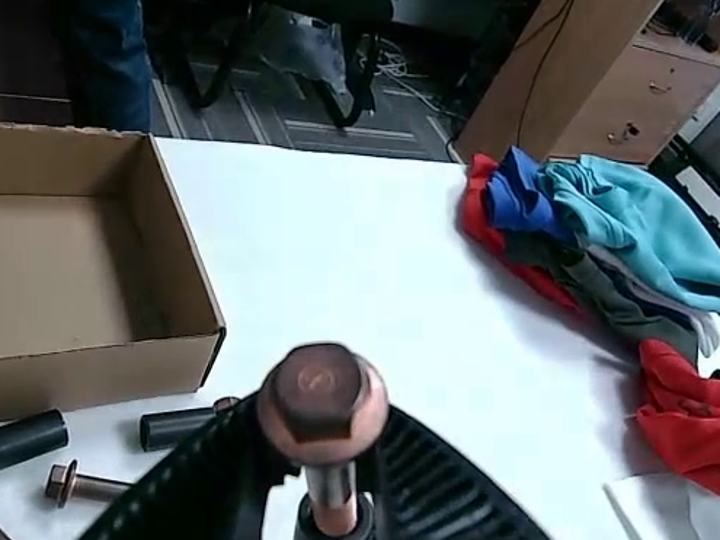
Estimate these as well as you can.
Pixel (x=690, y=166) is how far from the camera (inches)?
91.6 inches.
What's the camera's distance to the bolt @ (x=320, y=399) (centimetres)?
10.6 centimetres.
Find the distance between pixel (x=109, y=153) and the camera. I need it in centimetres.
41.1 centimetres.
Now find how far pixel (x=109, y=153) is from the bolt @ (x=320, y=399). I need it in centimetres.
35.3 centimetres.
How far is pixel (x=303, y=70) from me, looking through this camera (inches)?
83.7 inches.
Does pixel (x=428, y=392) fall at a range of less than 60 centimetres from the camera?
Yep.
